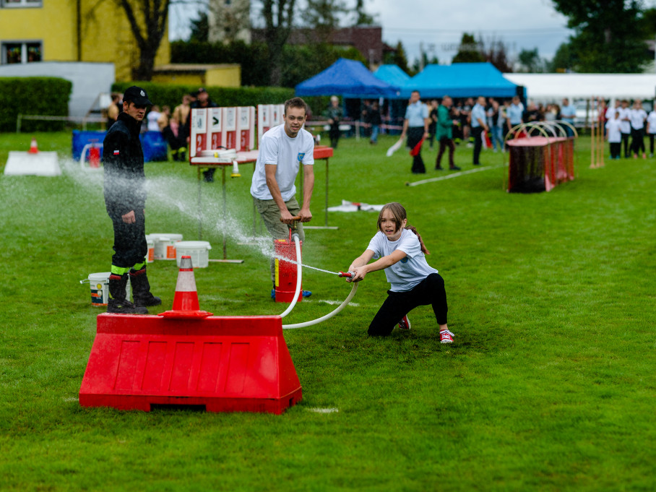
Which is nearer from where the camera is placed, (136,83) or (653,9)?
(136,83)

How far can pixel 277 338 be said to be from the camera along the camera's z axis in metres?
5.17

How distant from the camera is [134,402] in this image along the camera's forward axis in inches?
207

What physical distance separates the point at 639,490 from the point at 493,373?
1951 millimetres

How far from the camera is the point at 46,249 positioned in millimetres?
11295

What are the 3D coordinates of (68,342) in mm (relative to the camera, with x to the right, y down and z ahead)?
(-2013, 753, 6876)

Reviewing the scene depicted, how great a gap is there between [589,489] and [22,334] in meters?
4.82

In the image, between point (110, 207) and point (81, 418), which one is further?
point (110, 207)

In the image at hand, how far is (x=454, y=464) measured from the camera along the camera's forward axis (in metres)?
4.37

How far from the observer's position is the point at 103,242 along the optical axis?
11845mm

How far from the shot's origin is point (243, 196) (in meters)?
16.5

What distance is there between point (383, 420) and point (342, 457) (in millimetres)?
610

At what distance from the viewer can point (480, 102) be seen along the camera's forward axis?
27384 millimetres

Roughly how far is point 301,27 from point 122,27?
1247cm

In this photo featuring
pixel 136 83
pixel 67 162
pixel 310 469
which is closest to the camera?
pixel 310 469

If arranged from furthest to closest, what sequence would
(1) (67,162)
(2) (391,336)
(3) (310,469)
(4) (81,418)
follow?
1. (1) (67,162)
2. (2) (391,336)
3. (4) (81,418)
4. (3) (310,469)

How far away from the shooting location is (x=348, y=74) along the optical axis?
3918cm

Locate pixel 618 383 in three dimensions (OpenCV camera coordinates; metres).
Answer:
(1.87, 0.89, 5.68)

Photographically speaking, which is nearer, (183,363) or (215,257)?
(183,363)

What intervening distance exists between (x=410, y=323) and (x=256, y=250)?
443 cm

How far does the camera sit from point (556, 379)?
579 cm

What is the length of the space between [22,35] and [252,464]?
39112 millimetres

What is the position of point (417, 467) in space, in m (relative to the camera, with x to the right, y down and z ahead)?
(0.44, 1.09, 4.33)
